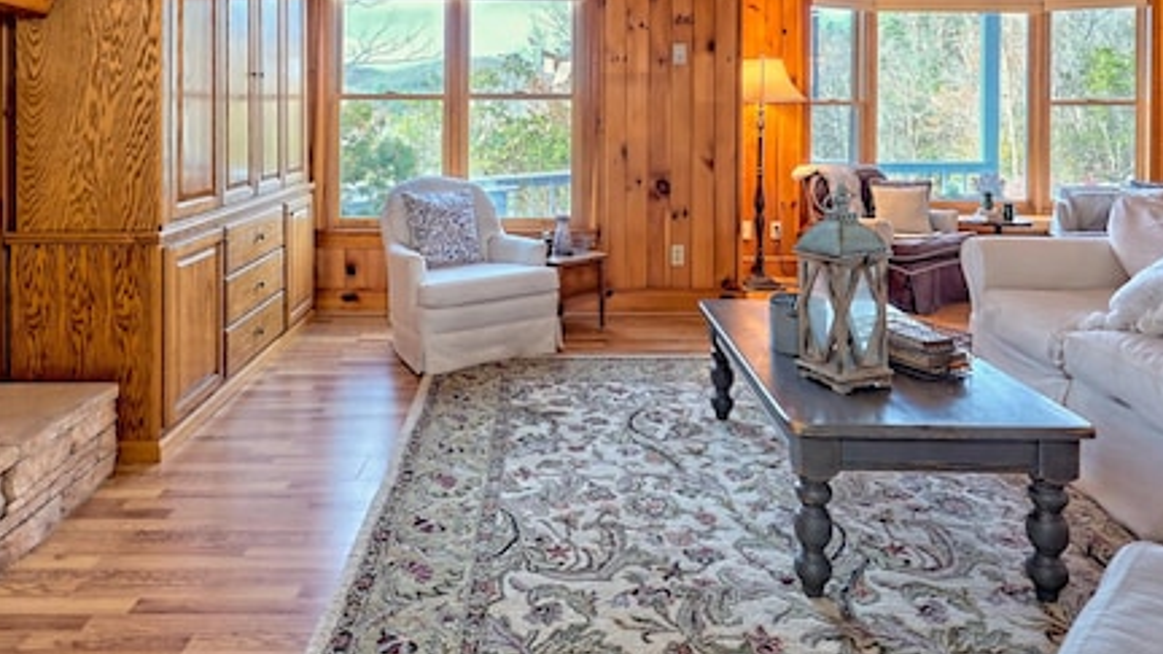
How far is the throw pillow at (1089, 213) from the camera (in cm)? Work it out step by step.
Edges: (1053, 200), (1114, 200)
Real span ≈ 35.6 cm
Span in the image = 1114 - 1053 = 61 px
Focal length ≈ 930 px
Distance from the camera = focal length × real span / span in the image = 930 × 35.6 / 61 = 542.8 cm
